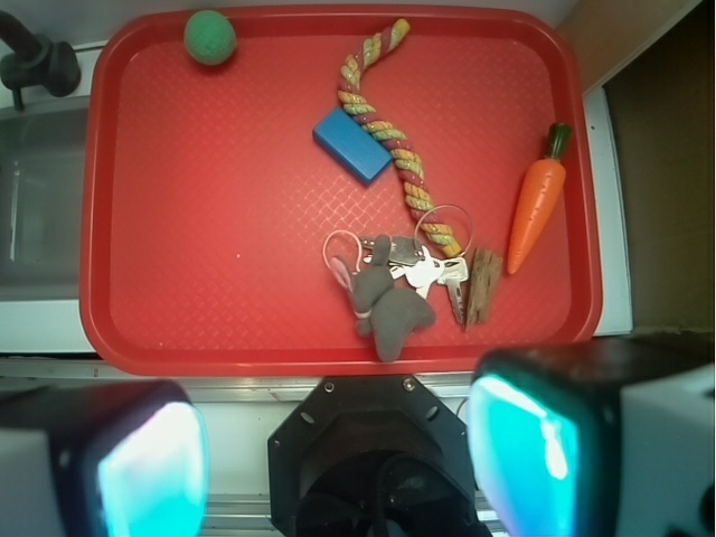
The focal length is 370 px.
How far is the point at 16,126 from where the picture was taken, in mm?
307 millimetres
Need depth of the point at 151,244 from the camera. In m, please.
0.292 metres
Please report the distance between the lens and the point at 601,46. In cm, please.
26.6 centimetres
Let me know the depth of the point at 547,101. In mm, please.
304 millimetres
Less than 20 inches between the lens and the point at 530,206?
yes
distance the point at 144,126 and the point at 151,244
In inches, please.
4.0 inches
